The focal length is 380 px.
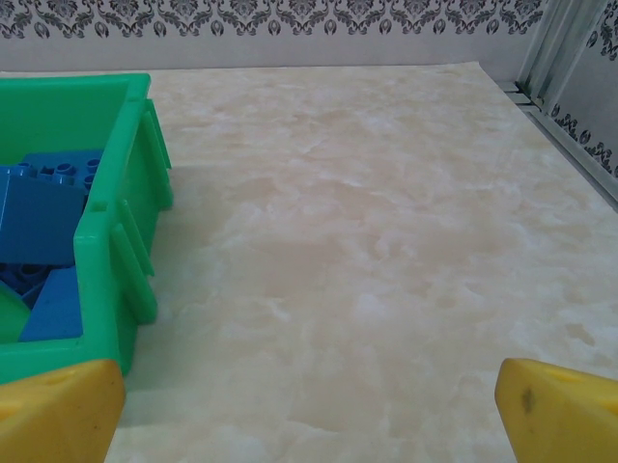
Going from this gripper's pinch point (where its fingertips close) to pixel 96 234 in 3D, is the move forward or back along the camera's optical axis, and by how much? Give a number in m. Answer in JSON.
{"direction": "forward", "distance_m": 0.042}

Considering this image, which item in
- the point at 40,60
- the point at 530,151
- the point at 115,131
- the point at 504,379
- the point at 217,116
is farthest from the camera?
the point at 40,60

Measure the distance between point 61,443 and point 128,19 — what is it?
43.2 cm

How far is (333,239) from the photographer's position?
243 mm

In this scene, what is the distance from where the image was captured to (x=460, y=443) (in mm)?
160

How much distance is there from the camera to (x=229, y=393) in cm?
17.4

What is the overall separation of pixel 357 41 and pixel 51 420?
1.444ft

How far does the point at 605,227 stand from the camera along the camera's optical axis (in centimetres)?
25.4

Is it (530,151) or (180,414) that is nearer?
(180,414)

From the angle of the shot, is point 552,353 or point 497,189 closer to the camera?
point 552,353

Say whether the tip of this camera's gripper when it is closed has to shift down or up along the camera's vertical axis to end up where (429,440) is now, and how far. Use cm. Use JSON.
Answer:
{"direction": "down", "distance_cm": 5.2}

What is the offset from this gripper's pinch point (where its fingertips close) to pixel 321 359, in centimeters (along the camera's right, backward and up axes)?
(0.5, -9.2, -2.5)

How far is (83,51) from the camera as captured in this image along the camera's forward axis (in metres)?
0.403

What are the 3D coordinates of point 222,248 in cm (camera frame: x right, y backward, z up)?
(-5.4, -23.6, -0.8)

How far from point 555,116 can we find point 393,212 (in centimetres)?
31.9

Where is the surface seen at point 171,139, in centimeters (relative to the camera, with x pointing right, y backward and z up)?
(-11.7, -32.2, 8.2)

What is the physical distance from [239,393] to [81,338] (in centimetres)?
7.2

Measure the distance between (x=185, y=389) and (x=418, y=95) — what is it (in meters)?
0.344

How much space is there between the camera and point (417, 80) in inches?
16.08

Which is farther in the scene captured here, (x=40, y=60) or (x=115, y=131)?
(x=40, y=60)

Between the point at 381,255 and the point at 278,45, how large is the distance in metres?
0.296

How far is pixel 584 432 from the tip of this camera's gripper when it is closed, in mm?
55

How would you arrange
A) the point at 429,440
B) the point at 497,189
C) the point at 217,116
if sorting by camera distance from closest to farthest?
1. the point at 429,440
2. the point at 497,189
3. the point at 217,116

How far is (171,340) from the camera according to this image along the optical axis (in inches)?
7.55

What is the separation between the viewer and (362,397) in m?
0.173

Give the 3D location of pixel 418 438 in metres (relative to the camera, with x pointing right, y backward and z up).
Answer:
(0.047, -0.161, -0.087)

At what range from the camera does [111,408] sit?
0.088 m
